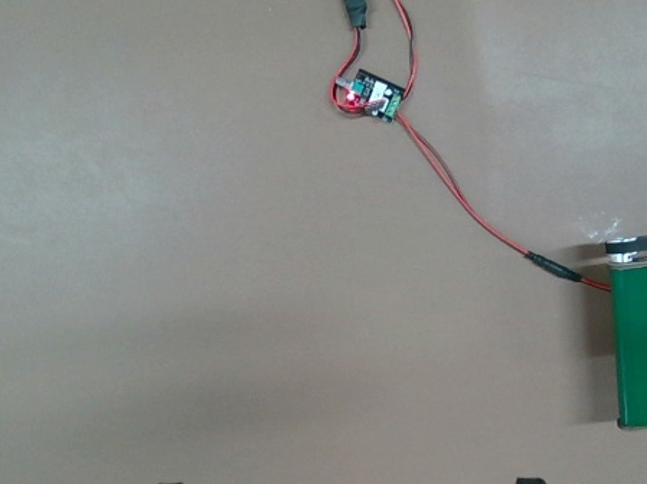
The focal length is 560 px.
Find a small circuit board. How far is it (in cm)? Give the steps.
Pixel: (373, 92)
Edges: (351, 85), (398, 106)
Size in pixels = sqrt((398 - 351)**2 + (106 - 85)**2) = 51 px
Real size ~ 4.9 cm
Distance from the camera = focal length * real size / size in pixels = 560 * 4.9 / 51 = 53.8 cm
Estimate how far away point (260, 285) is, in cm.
57.4
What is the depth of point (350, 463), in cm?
60.2
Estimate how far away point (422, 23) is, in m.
0.532
